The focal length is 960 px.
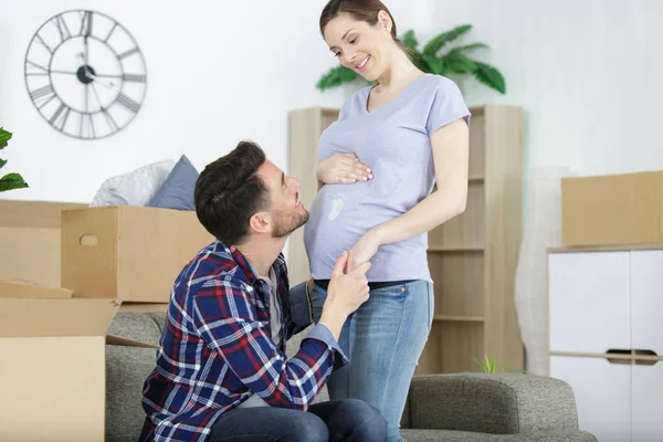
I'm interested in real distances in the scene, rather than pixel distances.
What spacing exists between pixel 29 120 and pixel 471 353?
2672 millimetres

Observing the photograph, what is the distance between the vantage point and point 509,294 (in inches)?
203

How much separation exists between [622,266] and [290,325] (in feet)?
9.02

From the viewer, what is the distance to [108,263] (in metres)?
2.71

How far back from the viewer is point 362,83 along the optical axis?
223 inches

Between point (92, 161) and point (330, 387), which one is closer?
point (330, 387)

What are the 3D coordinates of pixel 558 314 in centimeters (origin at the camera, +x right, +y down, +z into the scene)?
(106, 44, 446)

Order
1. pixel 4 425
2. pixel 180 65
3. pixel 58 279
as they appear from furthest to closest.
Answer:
1. pixel 180 65
2. pixel 58 279
3. pixel 4 425

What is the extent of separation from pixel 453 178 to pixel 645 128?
137 inches

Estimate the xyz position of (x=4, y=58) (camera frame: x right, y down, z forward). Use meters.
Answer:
(-1.59, -0.79, 4.66)

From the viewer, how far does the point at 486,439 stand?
8.43 ft

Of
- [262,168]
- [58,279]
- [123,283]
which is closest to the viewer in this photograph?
[262,168]

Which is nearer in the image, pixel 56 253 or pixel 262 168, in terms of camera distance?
pixel 262 168

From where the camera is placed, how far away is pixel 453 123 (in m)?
1.71

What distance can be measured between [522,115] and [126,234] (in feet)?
10.2

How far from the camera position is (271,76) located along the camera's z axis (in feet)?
18.3

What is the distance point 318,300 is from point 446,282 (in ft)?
12.4

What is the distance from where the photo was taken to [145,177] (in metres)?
3.08

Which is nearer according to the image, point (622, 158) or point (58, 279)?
point (58, 279)

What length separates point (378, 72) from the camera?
1822mm

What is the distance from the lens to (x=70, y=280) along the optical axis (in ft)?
9.37

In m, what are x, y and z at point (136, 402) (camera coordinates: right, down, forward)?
(-0.47, 0.44, 2.30)

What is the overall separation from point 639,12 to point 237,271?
3828 mm
